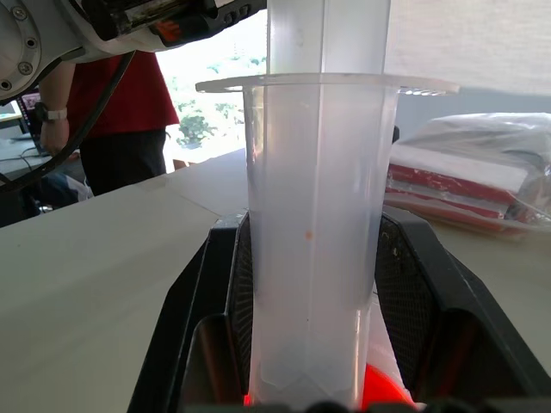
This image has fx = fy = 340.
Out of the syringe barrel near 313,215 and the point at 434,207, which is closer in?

The syringe barrel near 313,215 is nearer the lens.

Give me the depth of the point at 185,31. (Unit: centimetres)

12.7 cm from the camera.

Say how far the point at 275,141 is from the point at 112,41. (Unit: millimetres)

About 132 mm.

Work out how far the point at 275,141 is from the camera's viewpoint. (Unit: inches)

Somewhere near 3.0 in.

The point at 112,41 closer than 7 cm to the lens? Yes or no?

no

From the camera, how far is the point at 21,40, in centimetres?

It's 15.7 cm away.

